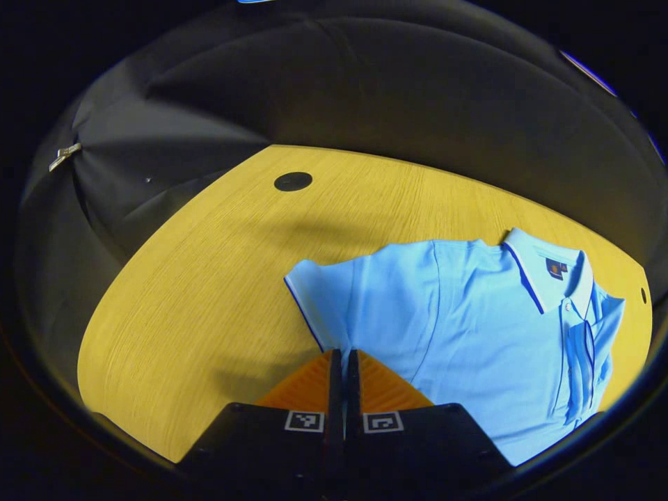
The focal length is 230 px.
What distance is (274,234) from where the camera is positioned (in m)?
0.227

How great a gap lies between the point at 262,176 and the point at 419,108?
24.1cm

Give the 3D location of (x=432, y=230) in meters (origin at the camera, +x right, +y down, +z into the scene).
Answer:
(0.106, -0.025, 0.222)

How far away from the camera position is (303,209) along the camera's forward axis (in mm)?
252

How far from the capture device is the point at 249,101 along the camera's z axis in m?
0.260

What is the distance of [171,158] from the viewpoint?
31.0 cm

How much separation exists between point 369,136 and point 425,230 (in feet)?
0.610

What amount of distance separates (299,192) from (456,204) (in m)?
0.202

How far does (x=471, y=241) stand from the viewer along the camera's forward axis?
0.667 feet

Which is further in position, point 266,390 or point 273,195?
point 273,195

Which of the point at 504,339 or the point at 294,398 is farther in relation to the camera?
the point at 504,339

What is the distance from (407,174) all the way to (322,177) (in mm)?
122

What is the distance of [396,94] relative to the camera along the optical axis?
0.202 m

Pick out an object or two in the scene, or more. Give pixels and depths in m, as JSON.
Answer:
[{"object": "blue shirt", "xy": [480, 327], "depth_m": 0.145}]

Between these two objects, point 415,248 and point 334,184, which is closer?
point 415,248

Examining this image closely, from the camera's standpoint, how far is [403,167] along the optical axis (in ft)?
0.999

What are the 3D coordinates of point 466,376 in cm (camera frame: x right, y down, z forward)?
(9.8, 10.7, 12.0)

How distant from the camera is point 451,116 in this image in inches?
7.90
